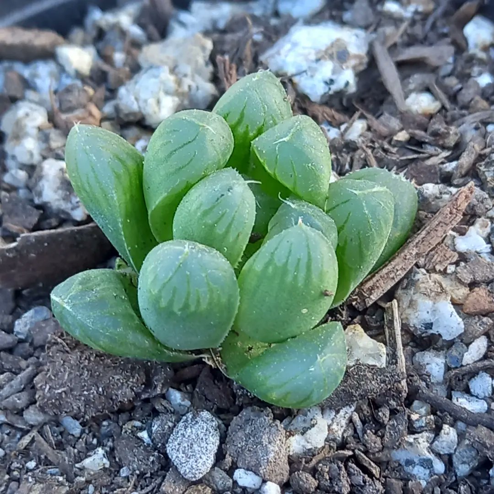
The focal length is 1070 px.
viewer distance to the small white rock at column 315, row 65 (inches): 6
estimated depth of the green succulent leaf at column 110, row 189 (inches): 5
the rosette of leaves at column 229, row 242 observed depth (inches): 4
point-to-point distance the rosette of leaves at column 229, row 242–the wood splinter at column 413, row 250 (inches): 1
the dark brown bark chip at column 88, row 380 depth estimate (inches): 5
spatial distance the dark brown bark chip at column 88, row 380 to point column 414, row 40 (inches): 3
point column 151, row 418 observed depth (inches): 5
